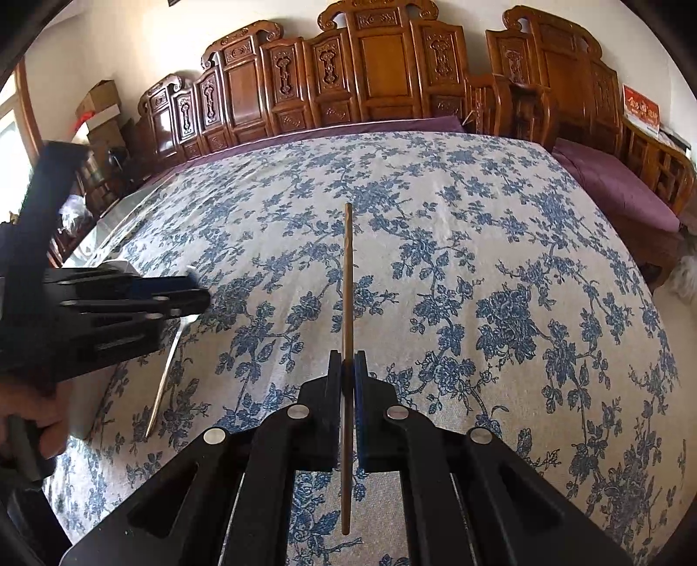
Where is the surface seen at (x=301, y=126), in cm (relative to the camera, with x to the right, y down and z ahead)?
(-21.5, -78.6, 107.1)

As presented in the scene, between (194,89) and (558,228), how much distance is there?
175.9 cm

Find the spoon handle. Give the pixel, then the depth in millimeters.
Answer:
[165,373], 185 millimeters

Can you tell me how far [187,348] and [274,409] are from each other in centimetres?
10.6

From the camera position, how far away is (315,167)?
0.398 meters

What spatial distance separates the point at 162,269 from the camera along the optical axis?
0.964ft

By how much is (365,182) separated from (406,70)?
93.2 centimetres

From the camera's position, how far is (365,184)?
0.326m

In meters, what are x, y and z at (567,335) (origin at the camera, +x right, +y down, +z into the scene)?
(0.162, 0.030, 0.146)

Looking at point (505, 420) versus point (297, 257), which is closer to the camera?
point (505, 420)

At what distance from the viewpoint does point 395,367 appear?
16.2 cm

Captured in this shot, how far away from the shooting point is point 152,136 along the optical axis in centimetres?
125.1

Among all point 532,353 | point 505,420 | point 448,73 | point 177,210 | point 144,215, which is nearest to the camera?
point 505,420

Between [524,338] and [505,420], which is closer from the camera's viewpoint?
[505,420]

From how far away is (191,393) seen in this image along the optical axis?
0.170m

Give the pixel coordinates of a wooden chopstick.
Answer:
(347,283)

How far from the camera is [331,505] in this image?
0.112 metres

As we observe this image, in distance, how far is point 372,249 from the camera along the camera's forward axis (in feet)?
0.784

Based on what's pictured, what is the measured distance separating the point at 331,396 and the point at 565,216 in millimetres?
325
